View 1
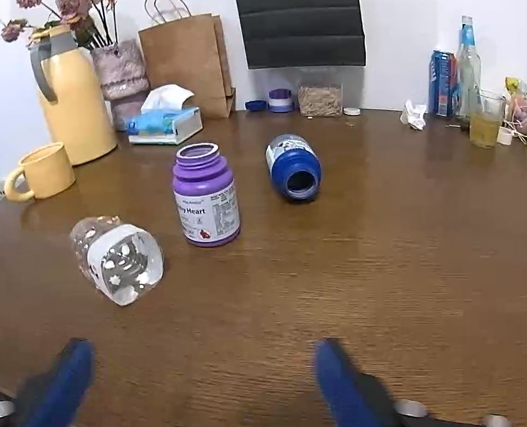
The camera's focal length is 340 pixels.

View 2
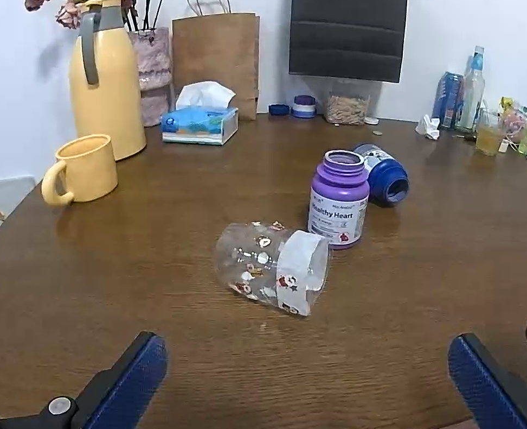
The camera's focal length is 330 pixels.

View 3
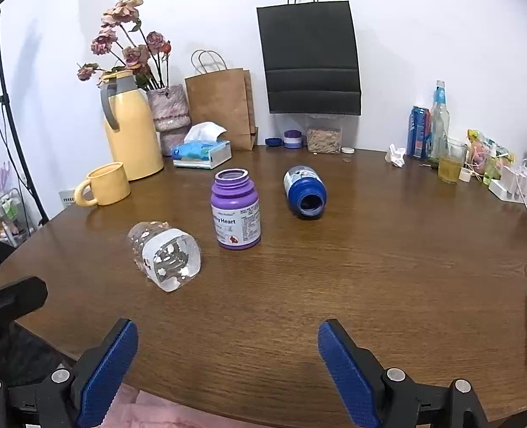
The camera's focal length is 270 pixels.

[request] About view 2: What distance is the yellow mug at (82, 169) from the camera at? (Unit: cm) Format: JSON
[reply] {"result_cm": 43.5}
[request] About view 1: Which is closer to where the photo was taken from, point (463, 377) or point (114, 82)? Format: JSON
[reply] {"result": "point (463, 377)"}
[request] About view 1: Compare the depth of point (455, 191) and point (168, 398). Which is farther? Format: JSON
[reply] {"result": "point (455, 191)"}
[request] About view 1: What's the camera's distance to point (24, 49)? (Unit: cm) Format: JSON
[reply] {"result_cm": 80.2}
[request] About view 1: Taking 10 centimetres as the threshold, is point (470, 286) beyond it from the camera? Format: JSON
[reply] {"result": true}
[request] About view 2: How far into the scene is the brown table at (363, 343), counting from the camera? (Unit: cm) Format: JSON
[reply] {"result_cm": 25.7}
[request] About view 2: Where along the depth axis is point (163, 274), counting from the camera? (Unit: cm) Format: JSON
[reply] {"result_cm": 33.1}
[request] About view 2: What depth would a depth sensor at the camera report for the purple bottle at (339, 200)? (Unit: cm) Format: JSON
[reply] {"result_cm": 33.1}
